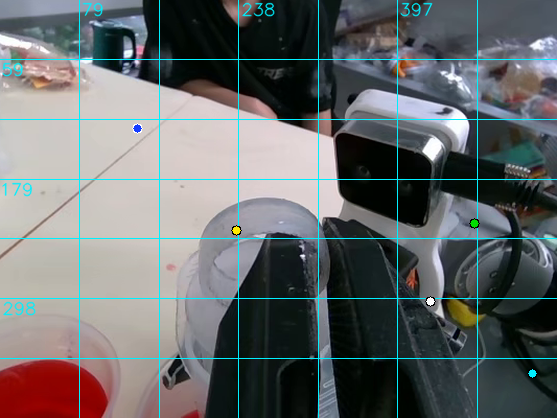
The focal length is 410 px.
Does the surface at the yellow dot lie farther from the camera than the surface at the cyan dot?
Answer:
No
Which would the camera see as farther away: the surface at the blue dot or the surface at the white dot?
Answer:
surface at the blue dot
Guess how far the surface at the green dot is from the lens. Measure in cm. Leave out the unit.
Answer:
24.6
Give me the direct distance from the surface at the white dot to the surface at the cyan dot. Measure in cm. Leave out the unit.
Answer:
16.7
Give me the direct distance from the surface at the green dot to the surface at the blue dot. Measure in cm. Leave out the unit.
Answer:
44.4
